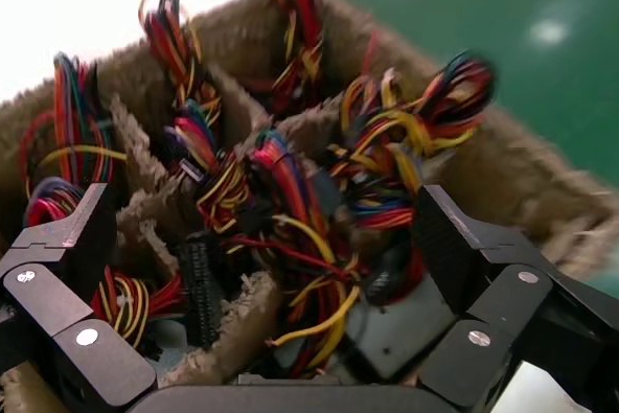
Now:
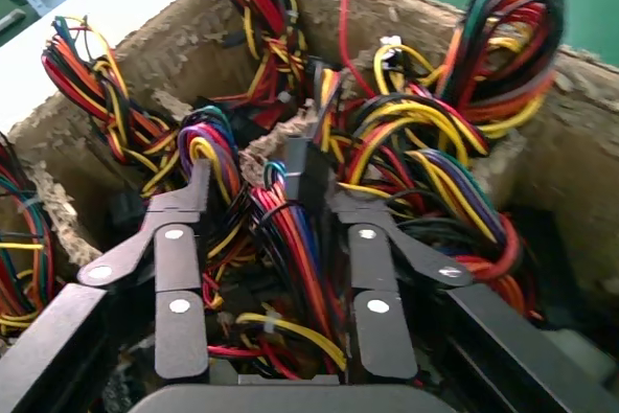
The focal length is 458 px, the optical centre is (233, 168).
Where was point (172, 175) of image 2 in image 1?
[207, 129]
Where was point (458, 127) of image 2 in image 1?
[422, 137]
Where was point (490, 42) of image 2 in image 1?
[454, 92]
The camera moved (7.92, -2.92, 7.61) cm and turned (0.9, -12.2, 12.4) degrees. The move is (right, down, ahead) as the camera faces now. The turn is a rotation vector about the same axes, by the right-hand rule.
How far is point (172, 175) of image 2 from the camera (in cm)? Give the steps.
Match in image 1: (207, 129)
Lens distortion: small
With the camera's turn undone = (207, 129) rotated by (-0.9, 12.2, -12.4) degrees = (297, 132)
Parallax in x = 297 − 172 = 125 px
Pixels from centre = 297 − 233 = 64 px
Depth = (focal length × move right − pixels from centre × move ahead) ÷ parallax = (458 × 7.92 − 64 × 7.61) ÷ 125 = (3627.36 − 487.04) ÷ 125 = 3140.32 ÷ 125 = 25.1 cm
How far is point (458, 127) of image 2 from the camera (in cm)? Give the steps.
Match in image 1: (422, 137)
Lens distortion: small
With the camera's turn undone = (422, 137) rotated by (-0.9, 12.2, -12.4) degrees = (536, 85)
Parallax in x = 536 − 458 = 78 px
Pixels from centre = 536 − 233 = 303 px
Depth = (focal length × move right − pixels from centre × move ahead) ÷ parallax = (458 × 7.92 − 303 × 7.61) ÷ 78 = (3627.36 − 2305.83) ÷ 78 = 1321.53 ÷ 78 = 16.9 cm
